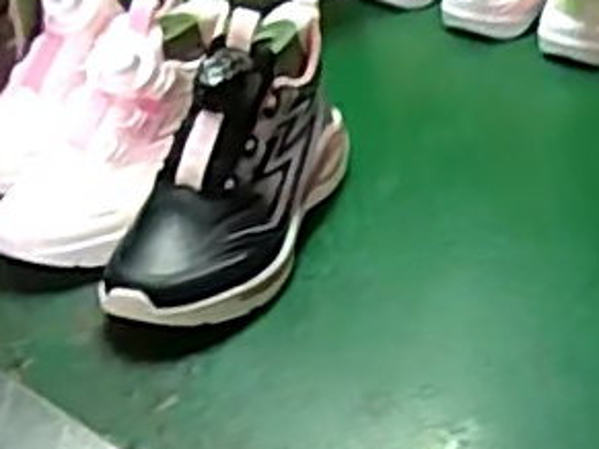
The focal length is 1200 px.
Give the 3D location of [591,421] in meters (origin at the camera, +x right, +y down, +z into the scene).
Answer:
(0.151, 0.102, 0.615)

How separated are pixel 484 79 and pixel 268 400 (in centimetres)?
40.7

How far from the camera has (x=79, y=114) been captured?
2.543ft

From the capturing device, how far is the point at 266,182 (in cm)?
72.9

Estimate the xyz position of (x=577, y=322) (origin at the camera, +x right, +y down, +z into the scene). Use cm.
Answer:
(15.9, 5.6, 68.1)

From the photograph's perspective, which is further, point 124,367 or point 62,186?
point 62,186

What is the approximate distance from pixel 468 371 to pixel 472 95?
13.37 inches

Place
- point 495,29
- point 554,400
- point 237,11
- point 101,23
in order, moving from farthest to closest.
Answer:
1. point 495,29
2. point 101,23
3. point 237,11
4. point 554,400

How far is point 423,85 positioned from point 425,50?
52 millimetres

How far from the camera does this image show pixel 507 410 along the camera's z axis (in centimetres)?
62.6

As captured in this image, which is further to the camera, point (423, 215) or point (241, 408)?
point (423, 215)

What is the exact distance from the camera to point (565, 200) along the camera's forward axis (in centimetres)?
80.1

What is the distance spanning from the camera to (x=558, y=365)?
65.0cm

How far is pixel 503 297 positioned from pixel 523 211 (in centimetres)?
10.7

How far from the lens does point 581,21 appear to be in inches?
35.66

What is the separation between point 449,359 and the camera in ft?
2.190

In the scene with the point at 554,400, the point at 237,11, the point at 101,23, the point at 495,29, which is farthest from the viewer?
the point at 495,29

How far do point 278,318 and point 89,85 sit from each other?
0.648ft

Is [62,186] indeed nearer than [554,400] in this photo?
No

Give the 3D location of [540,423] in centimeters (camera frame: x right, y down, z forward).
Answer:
(12.5, 10.3, 61.6)

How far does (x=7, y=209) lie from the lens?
0.763 metres

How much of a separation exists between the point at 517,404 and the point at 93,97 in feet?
1.095

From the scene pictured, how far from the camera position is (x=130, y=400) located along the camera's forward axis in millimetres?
655
